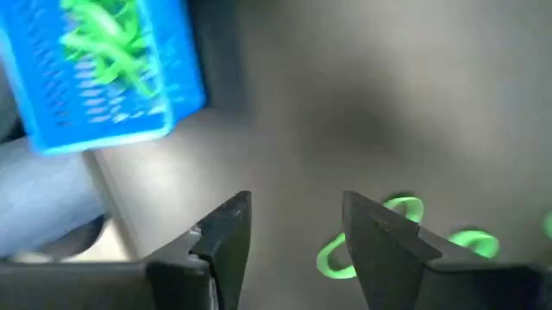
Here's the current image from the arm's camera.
### Work out whether point (142, 111) or point (322, 155) is the more distant one.
Point (142, 111).

### how far is point (313, 120) from point (305, 152) in real life
2.3 cm.

### Can you tell how far point (305, 152) is from the camera?
19.4 cm.

### What distance separates point (313, 120) from the camera?
18.7 cm.

### How far does the camera sit from point (314, 28)?
17.5 cm.

